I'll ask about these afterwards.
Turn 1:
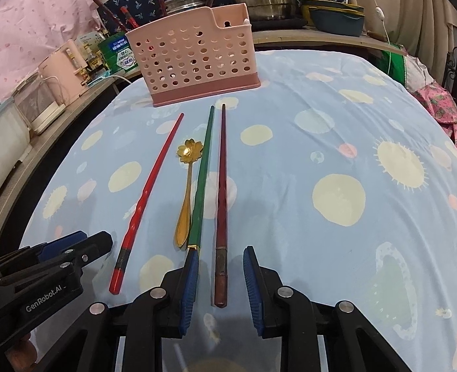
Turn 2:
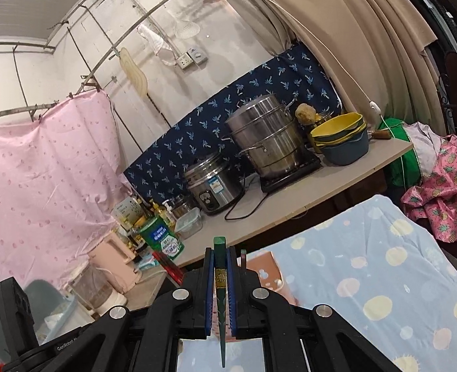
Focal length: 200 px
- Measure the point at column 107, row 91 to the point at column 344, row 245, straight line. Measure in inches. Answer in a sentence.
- The distance separating the point at column 107, row 91 and the point at column 344, row 245 is roughly 65.1 inches.
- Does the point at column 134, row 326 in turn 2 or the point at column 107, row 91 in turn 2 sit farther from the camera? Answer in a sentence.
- Of the point at column 134, row 326 in turn 2 and the point at column 107, row 91 in turn 2, the one farther from the camera is the point at column 107, row 91 in turn 2.
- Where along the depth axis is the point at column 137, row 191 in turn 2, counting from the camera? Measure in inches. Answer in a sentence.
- The picture puts the point at column 137, row 191 in turn 2 at a depth of 54.0 inches.
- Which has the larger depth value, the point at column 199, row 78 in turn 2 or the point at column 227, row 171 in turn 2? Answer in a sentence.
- Of the pair the point at column 199, row 78 in turn 2 and the point at column 227, row 171 in turn 2, the one farther out is the point at column 199, row 78 in turn 2.
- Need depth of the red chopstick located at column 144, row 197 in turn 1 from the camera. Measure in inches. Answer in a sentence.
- The camera depth at the red chopstick located at column 144, row 197 in turn 1 is 7.2 inches.
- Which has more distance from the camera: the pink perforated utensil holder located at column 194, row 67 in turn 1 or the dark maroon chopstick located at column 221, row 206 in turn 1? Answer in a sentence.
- Comparing the dark maroon chopstick located at column 221, row 206 in turn 1 with the pink perforated utensil holder located at column 194, row 67 in turn 1, the object at greater depth is the pink perforated utensil holder.
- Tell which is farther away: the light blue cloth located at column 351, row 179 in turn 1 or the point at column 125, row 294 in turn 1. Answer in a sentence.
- In terms of distance to the camera, between the light blue cloth located at column 351, row 179 in turn 1 and the point at column 125, row 294 in turn 1 the larger belongs to the light blue cloth located at column 351, row 179 in turn 1.
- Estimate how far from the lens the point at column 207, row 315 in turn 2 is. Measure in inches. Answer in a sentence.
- The camera depth at the point at column 207, row 315 in turn 2 is 2.6 inches.
